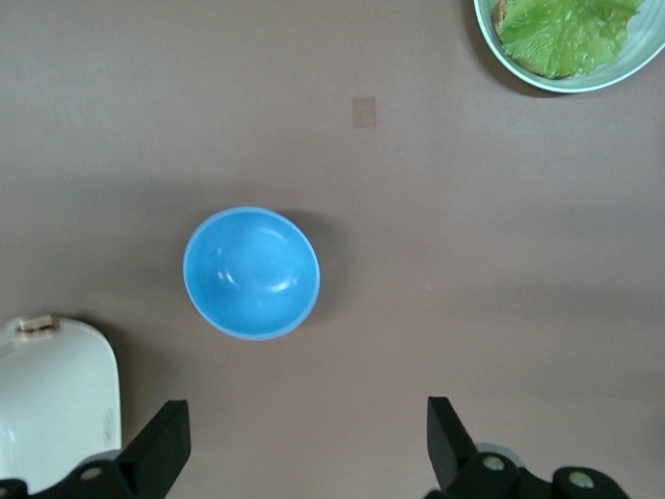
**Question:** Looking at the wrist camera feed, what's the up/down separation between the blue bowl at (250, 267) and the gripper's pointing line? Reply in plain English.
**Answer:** Aligning the fingers with the blue bowl at (250, 267), as seen in the wrist camera, takes a vertical move of 0.022 m up.

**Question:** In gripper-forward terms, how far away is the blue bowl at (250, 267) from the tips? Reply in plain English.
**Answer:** The approach-axis offset between the TCP and the blue bowl at (250, 267) is 0.286 m.

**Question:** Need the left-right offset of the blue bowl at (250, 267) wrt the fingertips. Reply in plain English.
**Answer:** With respect to the gripper tips, the lateral displacement of the blue bowl at (250, 267) is 0.084 m left.

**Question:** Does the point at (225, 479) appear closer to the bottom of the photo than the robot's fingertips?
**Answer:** Yes.

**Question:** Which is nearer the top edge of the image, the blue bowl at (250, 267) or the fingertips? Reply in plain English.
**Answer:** The blue bowl at (250, 267) is nearer the top of the image than the fingertips.

